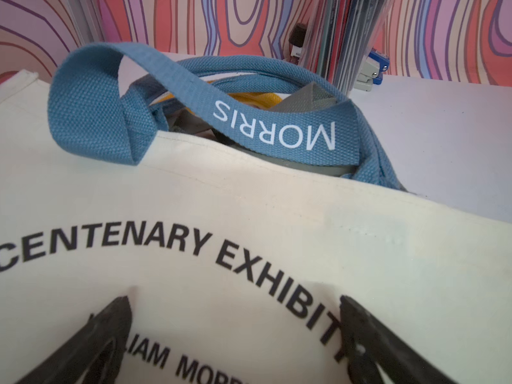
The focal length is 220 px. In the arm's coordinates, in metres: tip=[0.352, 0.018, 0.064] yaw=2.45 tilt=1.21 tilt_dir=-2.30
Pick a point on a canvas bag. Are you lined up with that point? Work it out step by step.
Canvas bag: pixel (436, 267)
Spot straight below the gripper: (232, 311)
Error right in the picture ≈ 0.098 m
Error up in the picture ≈ 0.016 m
Picture right, in the arm's axes = (cos(yaw), sin(yaw)) = (cos(2.45), sin(2.45)) = (-0.770, 0.638)
Picture up, in the arm's axes = (-sin(yaw), cos(yaw)) = (-0.638, -0.770)
Move = error right * picture right + error up * picture up = 0.098 * (-0.770, 0.638) + 0.016 * (-0.638, -0.770) = (-0.086, 0.050) m
Target = tip + move = (0.352, 0.018) + (-0.086, 0.050) = (0.266, 0.068) m
Distance to move = sqrt((-0.086)^2 + 0.050^2) = 0.099 m
Lined up (within 0.02 m)? 0.099 >= 0.02, so no
